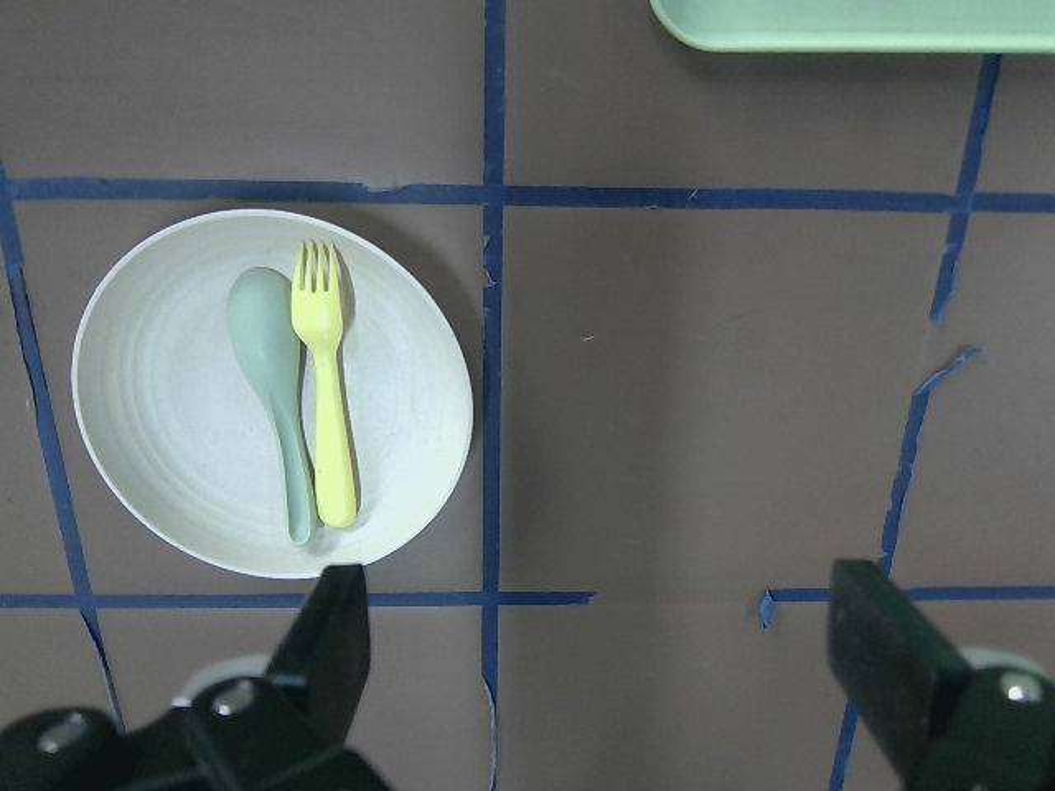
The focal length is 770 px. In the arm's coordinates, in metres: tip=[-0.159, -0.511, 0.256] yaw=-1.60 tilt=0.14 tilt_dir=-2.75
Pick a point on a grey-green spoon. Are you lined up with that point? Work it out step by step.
Grey-green spoon: pixel (269, 350)
Spot straight below the gripper: (543, 303)
Error right in the picture ≈ -0.141 m
Error up in the picture ≈ -0.017 m
Picture right, in the arm's axes = (cos(yaw), sin(yaw)) = (cos(-1.60), sin(-1.60)) = (-0.029, -1.000)
Picture up, in the arm's axes = (-sin(yaw), cos(yaw)) = (1.000, -0.029)
Move = error right * picture right + error up * picture up = -0.141 * (-0.029, -1.000) + (-0.017) * (1.000, -0.029) = (-0.013, 0.141) m
New position = tip + move = (-0.159, -0.511) + (-0.013, 0.141) = (-0.172, -0.370) m
Length of the move = sqrt((-0.013)^2 + 0.141^2) = 0.142 m
Lined up (within 0.02 m)? 0.142 >= 0.02, so no
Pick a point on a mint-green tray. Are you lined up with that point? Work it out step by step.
Mint-green tray: pixel (727, 25)
Spot straight below the gripper: (543, 303)
Error right in the picture ≈ 0.088 m
Error up in the picture ≈ 0.131 m
Picture right, in the arm's axes = (cos(yaw), sin(yaw)) = (cos(-1.60), sin(-1.60)) = (-0.029, -1.000)
Picture up, in the arm's axes = (-sin(yaw), cos(yaw)) = (1.000, -0.029)
Move = error right * picture right + error up * picture up = 0.088 * (-0.029, -1.000) + 0.131 * (1.000, -0.029) = (0.128, -0.092) m
New position = tip + move = (-0.159, -0.511) + (0.128, -0.092) = (-0.031, -0.603) m
Length of the move = sqrt(0.128^2 + (-0.092)^2) = 0.158 m
Lined up (within 0.02 m)? 0.158 >= 0.02, so no
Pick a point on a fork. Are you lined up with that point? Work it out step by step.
Fork: pixel (317, 279)
Spot straight below the gripper: (543, 303)
Error right in the picture ≈ -0.113 m
Error up in the picture ≈ 0.019 m
Picture right, in the arm's axes = (cos(yaw), sin(yaw)) = (cos(-1.60), sin(-1.60)) = (-0.029, -1.000)
Picture up, in the arm's axes = (-sin(yaw), cos(yaw)) = (1.000, -0.029)
Move = error right * picture right + error up * picture up = -0.113 * (-0.029, -1.000) + 0.019 * (1.000, -0.029) = (0.022, 0.112) m
New position = tip + move = (-0.159, -0.511) + (0.022, 0.112) = (-0.137, -0.399) m
Length of the move = sqrt(0.022^2 + 0.112^2) = 0.114 m
Lined up (within 0.02 m)? 0.114 >= 0.02, so no
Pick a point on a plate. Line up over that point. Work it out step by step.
Plate: pixel (173, 424)
Spot straight below the gripper: (543, 303)
Error right in the picture ≈ -0.200 m
Error up in the picture ≈ -0.060 m
Picture right, in the arm's axes = (cos(yaw), sin(yaw)) = (cos(-1.60), sin(-1.60)) = (-0.029, -1.000)
Picture up, in the arm's axes = (-sin(yaw), cos(yaw)) = (1.000, -0.029)
Move = error right * picture right + error up * picture up = -0.200 * (-0.029, -1.000) + (-0.060) * (1.000, -0.029) = (-0.054, 0.202) m
New position = tip + move = (-0.159, -0.511) + (-0.054, 0.202) = (-0.213, -0.309) m
Length of the move = sqrt((-0.054)^2 + 0.202^2) = 0.209 m
Already lined up (within 0.02 m)? 0.209 >= 0.02, so no
